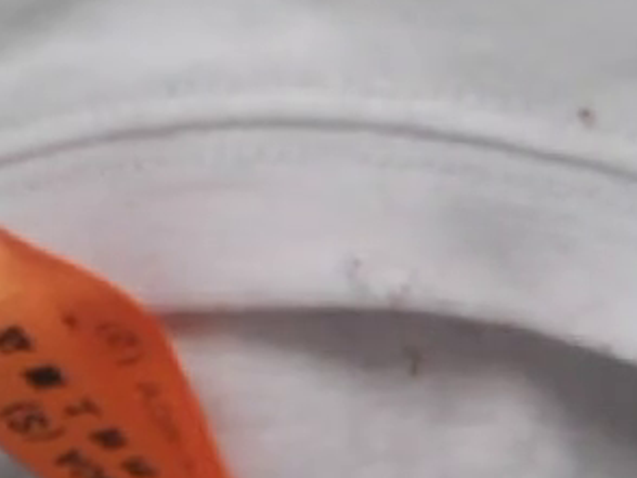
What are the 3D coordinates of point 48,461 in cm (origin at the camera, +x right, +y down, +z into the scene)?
(-2.8, 2.3, 11.1)

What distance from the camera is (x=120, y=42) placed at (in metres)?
0.112

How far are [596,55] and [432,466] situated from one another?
4.9cm

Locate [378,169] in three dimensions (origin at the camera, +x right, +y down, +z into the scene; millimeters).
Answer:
(6, -7, 114)

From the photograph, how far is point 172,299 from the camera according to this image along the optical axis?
0.115 metres

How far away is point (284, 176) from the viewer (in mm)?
114

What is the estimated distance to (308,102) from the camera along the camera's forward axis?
11.3cm

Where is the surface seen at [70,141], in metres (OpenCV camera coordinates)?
(-0.026, -0.010, 0.116)

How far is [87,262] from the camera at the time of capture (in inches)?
4.56

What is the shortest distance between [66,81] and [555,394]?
0.207ft

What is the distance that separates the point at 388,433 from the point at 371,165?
0.102ft

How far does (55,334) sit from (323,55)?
0.039 m

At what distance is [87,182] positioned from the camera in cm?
11.6

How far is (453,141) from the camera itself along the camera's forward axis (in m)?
0.113

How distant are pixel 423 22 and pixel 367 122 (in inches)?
0.46

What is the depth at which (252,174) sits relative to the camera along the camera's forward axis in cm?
11.5

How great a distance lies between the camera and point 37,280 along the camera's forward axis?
10.3cm
